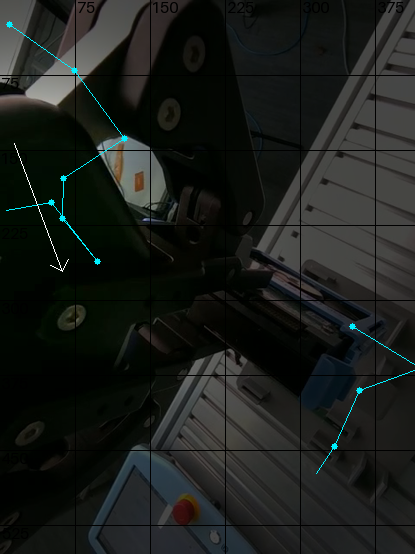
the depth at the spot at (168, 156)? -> About 9.7 cm.
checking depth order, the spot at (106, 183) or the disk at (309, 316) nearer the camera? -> I'd say the spot at (106, 183).
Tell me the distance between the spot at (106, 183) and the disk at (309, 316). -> I'd say 11.0 cm.
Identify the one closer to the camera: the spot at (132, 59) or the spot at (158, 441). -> The spot at (132, 59) is closer.
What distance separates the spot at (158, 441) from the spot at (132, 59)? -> Straight line: 58.3 cm.
